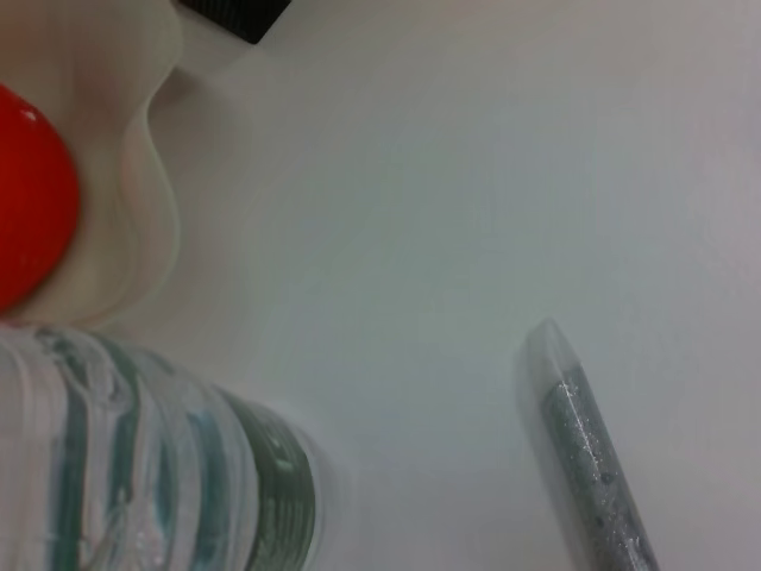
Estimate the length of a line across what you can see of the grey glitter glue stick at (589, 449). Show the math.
True span ≈ 1.5 cm
Endpoints: (560, 460), (610, 442)
Span in pixels = √((610 − 560)² + (460 − 442)²) = 53 px
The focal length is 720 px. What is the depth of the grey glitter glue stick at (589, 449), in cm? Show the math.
Distance = focal length × true span / span in pixels = 720 × 1.5 / 53 = 20.4 cm
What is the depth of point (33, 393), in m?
0.096
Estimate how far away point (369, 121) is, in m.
0.250
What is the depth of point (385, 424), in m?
0.218
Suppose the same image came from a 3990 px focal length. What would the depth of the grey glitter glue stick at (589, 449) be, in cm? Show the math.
Distance = focal length × true span / span in pixels = 3990 × 1.5 / 53 = 112.9 cm
